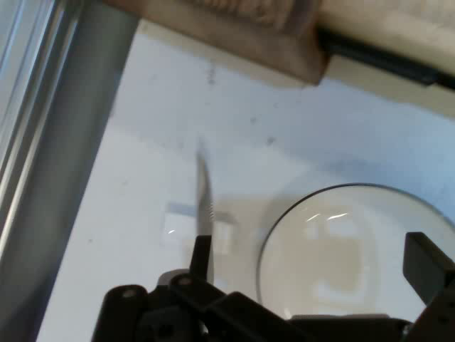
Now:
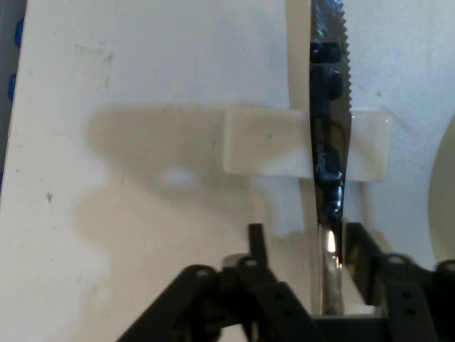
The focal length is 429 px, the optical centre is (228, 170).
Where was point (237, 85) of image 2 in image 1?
[175, 203]
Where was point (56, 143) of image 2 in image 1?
[96, 219]
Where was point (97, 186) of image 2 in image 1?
[109, 241]
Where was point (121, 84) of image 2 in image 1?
[127, 196]
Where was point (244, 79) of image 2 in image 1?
[178, 201]
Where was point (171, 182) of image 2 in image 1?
[141, 244]
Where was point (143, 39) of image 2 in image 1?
[139, 178]
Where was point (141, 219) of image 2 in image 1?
[125, 260]
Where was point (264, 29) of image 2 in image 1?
[189, 180]
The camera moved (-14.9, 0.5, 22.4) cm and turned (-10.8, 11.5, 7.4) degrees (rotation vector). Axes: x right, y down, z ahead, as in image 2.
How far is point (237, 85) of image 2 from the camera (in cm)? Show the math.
In image 1: (175, 203)
Lens distortion: small
Without the rotation = (175, 203) rotated by (10.8, -11.5, -7.4) degrees = (84, 134)
Shift in x = 84 - 237 = -153 px
Pixels from centre = 84 - 228 = -144 px
Depth = (focal length * move right - pixels from centre * move ahead) / shift = (429 * (-14.9) - (-144) * 22.4) / (-153) = (-6392.1 - (-3225.6)) / (-153) = -3166.5 / (-153) = 20.7 cm
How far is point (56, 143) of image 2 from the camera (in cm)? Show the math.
In image 1: (96, 219)
Lens distortion: small
Without the rotation = (96, 219) rotated by (10.8, -11.5, -7.4) degrees = (-1, 162)
Shift in x = -1 - 56 = -57 px
Pixels from centre = -1 - 228 = -229 px
Depth = (focal length * move right - pixels from centre * move ahead) / shift = (429 * (-14.9) - (-229) * 22.4) / (-57) = (-6392.1 - (-5129.6)) / (-57) = -1262.5 / (-57) = 22.1 cm
